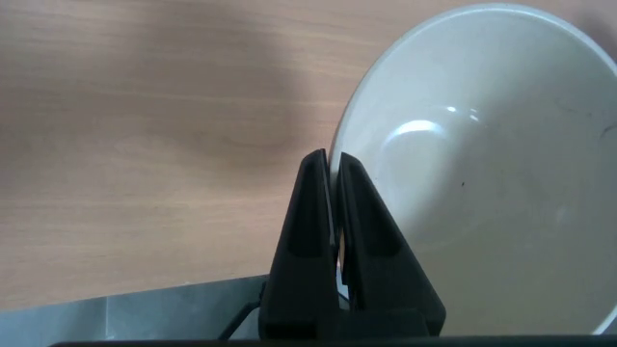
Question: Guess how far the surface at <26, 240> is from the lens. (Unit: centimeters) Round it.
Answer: 19 cm

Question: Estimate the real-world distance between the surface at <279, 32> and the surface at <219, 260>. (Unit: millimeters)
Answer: 203 mm

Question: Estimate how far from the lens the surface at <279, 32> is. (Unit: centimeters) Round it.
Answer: 28 cm

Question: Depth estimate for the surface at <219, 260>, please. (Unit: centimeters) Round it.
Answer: 23 cm

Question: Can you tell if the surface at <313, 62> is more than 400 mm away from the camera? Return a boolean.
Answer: False

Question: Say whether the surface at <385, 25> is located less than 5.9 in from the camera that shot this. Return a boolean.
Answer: False

